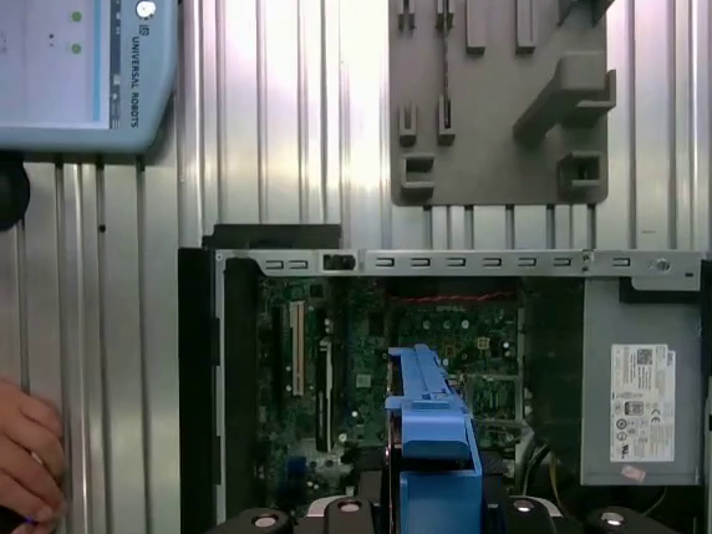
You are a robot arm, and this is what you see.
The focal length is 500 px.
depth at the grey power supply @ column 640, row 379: 32.3 cm
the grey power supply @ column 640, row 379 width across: 7.9 cm
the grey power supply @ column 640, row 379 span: 11.8 cm
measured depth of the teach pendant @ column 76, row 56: 44.6 cm
